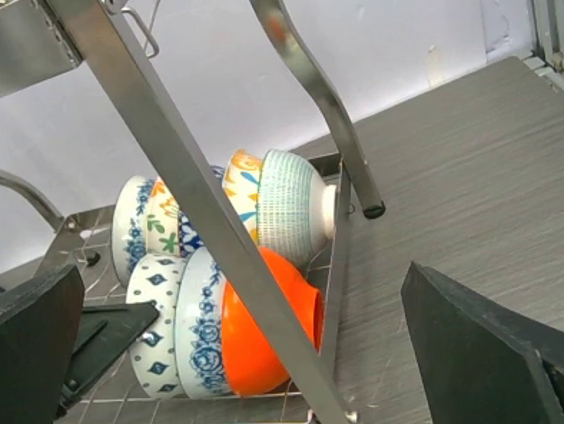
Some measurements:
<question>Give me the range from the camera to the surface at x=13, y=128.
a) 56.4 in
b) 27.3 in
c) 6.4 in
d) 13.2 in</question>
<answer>b) 27.3 in</answer>
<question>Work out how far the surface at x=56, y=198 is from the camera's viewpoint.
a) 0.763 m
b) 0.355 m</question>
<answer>a) 0.763 m</answer>
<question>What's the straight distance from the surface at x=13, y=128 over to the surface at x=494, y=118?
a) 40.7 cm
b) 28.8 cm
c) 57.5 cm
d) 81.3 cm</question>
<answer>c) 57.5 cm</answer>
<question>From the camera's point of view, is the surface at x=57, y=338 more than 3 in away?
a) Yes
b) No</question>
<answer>a) Yes</answer>
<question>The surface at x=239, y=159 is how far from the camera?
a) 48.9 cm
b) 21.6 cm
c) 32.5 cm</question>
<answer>a) 48.9 cm</answer>
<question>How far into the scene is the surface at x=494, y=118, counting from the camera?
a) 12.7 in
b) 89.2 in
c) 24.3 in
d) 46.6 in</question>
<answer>c) 24.3 in</answer>
